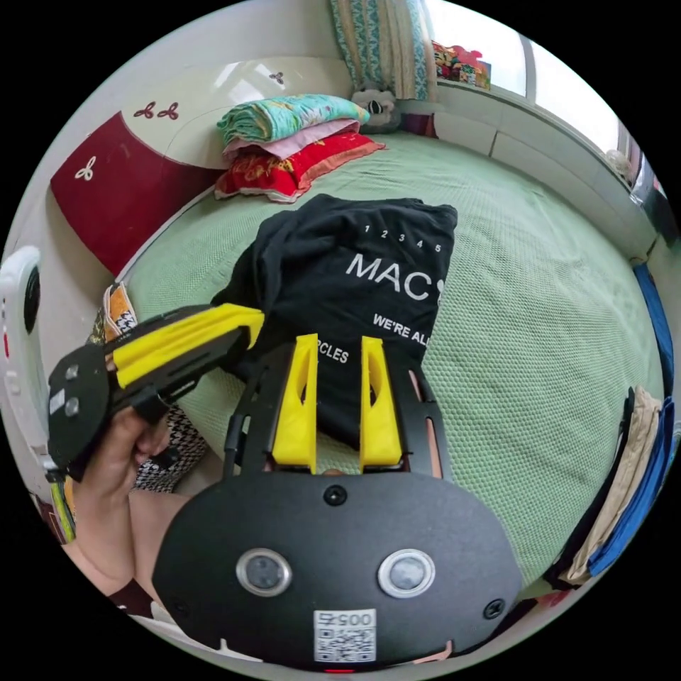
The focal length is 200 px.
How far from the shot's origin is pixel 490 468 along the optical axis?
0.170m

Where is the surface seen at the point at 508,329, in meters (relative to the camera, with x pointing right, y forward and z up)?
(0.242, 0.231, 0.023)

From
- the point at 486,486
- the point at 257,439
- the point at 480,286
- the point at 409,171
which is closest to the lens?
the point at 257,439

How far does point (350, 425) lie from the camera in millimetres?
206

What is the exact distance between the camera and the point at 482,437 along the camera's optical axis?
0.187m

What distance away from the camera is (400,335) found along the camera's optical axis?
0.224m

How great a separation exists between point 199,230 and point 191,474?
0.943m

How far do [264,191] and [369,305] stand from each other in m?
0.531

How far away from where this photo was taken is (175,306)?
12.64 inches

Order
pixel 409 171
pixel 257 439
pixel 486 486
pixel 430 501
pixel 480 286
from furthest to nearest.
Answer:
pixel 409 171 → pixel 480 286 → pixel 486 486 → pixel 257 439 → pixel 430 501

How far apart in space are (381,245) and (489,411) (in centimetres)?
26.1

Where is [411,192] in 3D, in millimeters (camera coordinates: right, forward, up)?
(174, 406, 392)

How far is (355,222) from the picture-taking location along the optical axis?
0.888 feet

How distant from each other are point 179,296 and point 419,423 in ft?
1.577

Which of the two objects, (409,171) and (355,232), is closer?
(355,232)

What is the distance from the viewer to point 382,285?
239 mm

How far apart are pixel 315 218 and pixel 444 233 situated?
0.670ft

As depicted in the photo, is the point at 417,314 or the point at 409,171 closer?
the point at 417,314

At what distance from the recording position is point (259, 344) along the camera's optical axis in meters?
0.236

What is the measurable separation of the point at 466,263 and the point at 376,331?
0.699 ft

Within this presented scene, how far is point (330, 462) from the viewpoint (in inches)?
7.95

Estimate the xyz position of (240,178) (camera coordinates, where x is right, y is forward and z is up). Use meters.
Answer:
(-0.341, 0.470, 0.554)

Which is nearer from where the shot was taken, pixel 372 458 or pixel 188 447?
pixel 372 458
